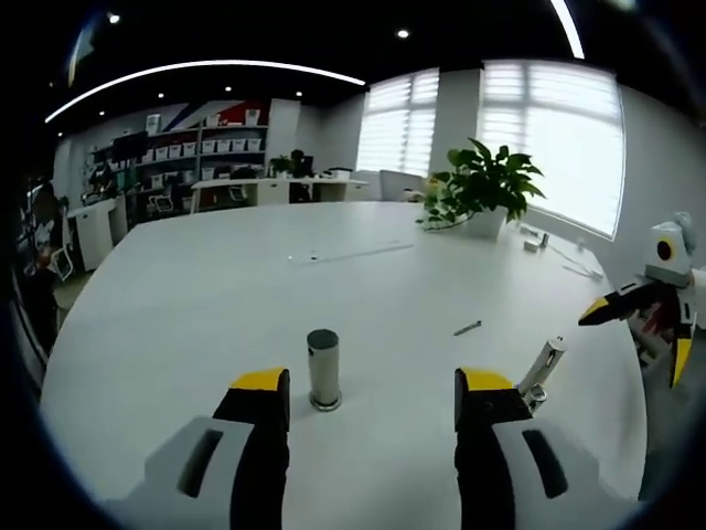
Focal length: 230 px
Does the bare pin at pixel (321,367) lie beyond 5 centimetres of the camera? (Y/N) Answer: Y.
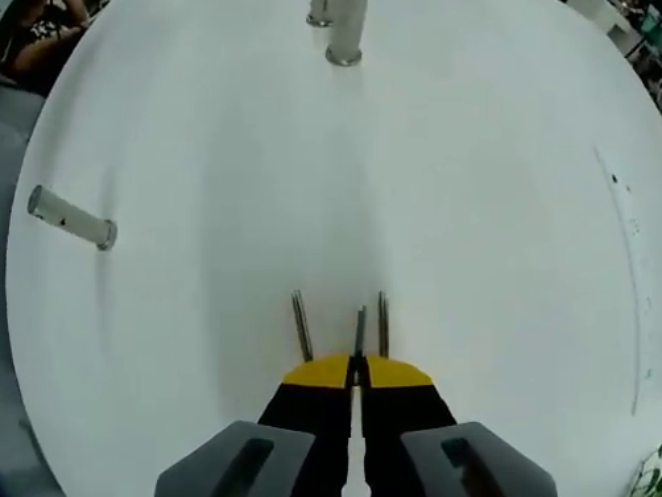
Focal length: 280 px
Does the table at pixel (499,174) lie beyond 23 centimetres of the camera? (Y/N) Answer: N.
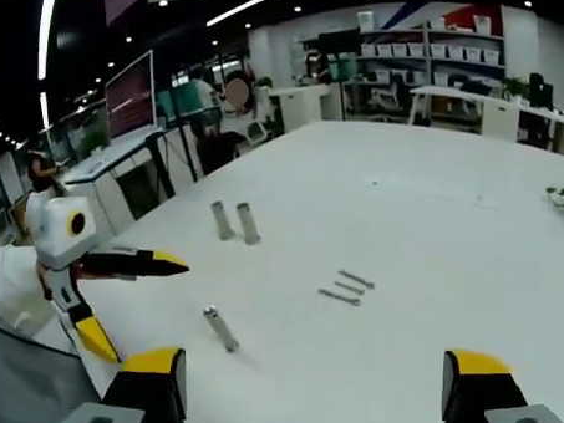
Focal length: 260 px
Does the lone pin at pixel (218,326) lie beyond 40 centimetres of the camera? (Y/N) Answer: N.
